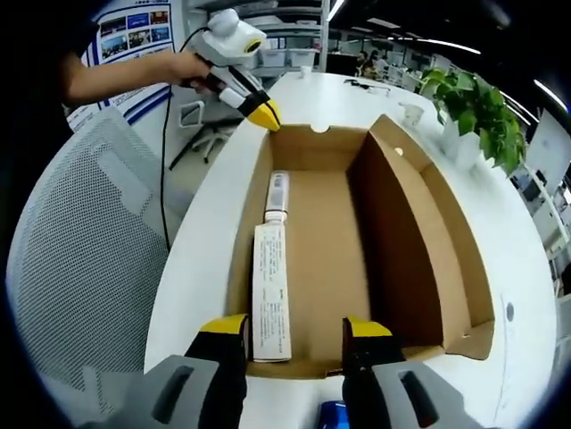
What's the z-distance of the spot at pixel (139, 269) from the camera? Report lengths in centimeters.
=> Around 20.7 cm.
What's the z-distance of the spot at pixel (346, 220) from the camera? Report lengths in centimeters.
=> Around 25.1 cm.
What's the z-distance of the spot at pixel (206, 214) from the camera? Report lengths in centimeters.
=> Around 26.3 cm.
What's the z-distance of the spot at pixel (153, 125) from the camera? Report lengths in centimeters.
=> Around 113.0 cm.
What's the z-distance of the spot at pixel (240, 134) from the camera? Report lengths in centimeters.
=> Around 40.7 cm.
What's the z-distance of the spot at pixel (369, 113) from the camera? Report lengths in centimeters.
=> Around 51.9 cm.
